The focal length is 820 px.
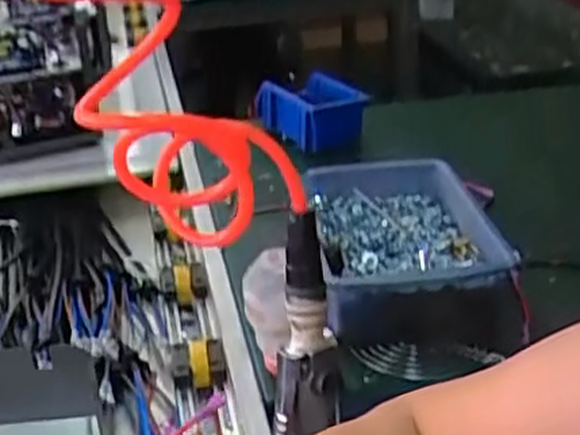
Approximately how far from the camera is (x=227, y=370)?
2.561 feet

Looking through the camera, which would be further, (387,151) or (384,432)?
(387,151)

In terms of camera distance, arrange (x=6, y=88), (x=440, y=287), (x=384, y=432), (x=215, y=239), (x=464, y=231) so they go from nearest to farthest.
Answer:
(x=384, y=432) → (x=215, y=239) → (x=440, y=287) → (x=464, y=231) → (x=6, y=88)

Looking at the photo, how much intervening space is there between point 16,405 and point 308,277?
0.20 metres

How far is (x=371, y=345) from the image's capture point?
757mm

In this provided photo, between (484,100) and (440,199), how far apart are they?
10.25 inches

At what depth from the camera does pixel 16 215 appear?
106.9cm

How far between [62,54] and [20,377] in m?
0.70

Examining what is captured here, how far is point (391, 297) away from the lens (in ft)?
2.42

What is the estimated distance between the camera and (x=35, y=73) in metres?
1.06

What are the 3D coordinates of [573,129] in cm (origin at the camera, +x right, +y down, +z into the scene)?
(42.2, -13.2, 123.0)

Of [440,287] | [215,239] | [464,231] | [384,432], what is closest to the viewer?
[384,432]

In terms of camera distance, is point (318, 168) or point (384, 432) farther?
point (318, 168)

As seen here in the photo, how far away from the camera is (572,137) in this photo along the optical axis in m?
1.23

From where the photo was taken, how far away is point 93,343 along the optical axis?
32.56 inches

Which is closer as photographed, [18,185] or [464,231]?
[464,231]

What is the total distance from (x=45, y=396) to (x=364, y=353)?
341 mm

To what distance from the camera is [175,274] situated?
910 mm

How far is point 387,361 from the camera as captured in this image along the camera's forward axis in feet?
2.49

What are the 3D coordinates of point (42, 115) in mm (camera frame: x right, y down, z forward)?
(-341, -141, 1114)

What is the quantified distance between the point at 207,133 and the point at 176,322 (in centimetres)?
48.5

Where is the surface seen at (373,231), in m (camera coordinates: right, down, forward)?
(0.088, 0.015, 0.866)

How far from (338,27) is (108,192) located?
1.87 metres
